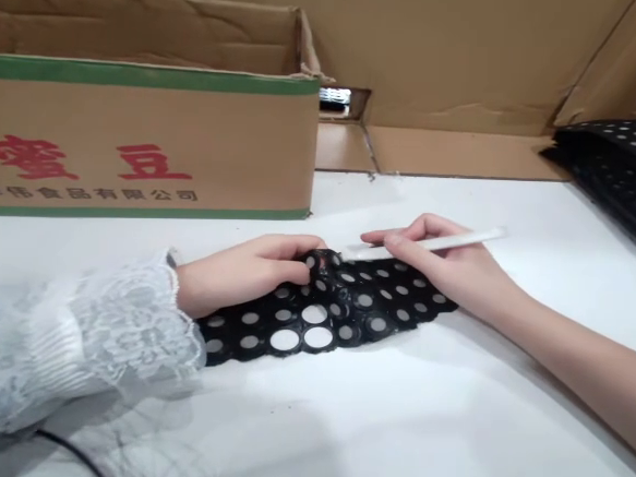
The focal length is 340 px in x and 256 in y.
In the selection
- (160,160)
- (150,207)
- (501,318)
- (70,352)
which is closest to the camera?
(70,352)

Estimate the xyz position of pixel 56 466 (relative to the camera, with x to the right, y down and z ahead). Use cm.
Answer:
(-12.4, 14.6, 18.1)

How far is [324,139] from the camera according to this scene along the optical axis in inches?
19.82

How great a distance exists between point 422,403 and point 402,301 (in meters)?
0.088

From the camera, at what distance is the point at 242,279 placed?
0.206m

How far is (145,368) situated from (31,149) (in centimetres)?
22.5

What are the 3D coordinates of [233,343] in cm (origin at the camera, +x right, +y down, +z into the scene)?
(-5.4, 9.2, 23.3)

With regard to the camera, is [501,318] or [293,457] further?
[501,318]

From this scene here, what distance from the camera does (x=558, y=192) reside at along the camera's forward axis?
0.407 metres

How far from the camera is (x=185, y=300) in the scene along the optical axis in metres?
0.201

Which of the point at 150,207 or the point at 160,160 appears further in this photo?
the point at 150,207

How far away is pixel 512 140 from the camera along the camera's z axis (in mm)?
528

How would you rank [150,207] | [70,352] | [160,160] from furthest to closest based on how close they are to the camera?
[150,207] > [160,160] > [70,352]

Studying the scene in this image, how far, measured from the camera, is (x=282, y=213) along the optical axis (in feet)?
1.097

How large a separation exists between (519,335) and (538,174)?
36.3cm

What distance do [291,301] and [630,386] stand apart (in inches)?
8.47

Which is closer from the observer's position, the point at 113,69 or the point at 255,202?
the point at 113,69

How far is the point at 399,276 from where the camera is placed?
283 millimetres

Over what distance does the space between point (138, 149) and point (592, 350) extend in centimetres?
34.7

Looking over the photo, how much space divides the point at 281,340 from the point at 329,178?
0.265 meters

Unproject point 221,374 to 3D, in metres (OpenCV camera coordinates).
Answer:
(-0.058, 0.110, 0.218)

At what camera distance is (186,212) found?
32.2 cm

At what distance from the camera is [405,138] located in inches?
20.13
